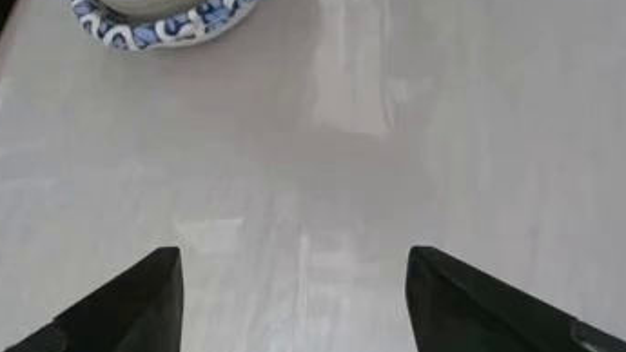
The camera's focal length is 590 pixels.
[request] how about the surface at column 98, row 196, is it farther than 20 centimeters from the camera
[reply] Yes
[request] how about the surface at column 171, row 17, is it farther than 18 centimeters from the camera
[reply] Yes
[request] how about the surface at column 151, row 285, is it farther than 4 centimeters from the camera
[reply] Yes
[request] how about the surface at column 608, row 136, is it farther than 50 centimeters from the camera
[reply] No
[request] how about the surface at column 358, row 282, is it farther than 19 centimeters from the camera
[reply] Yes
